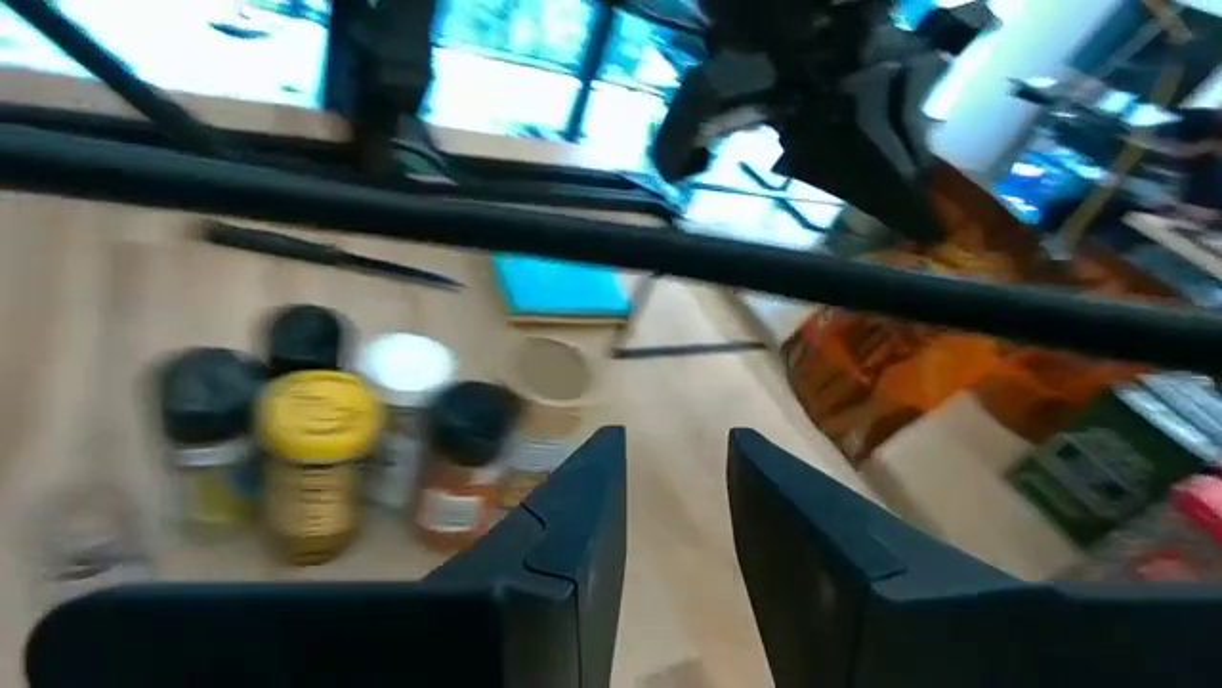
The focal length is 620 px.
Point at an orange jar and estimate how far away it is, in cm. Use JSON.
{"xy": [472, 411], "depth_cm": 32.1}
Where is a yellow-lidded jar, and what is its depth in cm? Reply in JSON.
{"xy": [319, 409], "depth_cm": 28.6}
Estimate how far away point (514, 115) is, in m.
2.968
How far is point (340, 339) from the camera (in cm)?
32.0
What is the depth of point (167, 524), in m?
0.327
